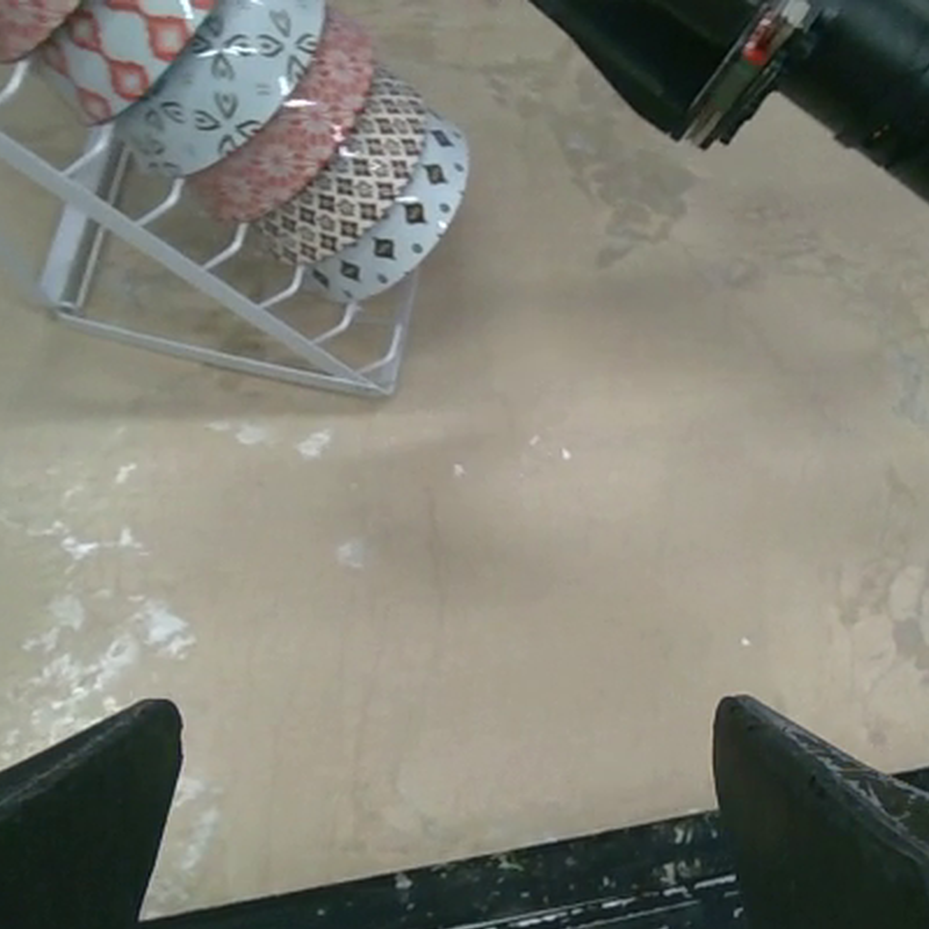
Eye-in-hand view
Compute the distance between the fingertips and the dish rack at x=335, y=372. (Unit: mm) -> 407
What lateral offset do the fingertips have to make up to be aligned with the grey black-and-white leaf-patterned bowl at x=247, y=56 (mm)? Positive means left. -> 90
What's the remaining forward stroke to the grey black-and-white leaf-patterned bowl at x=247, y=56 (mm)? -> 318
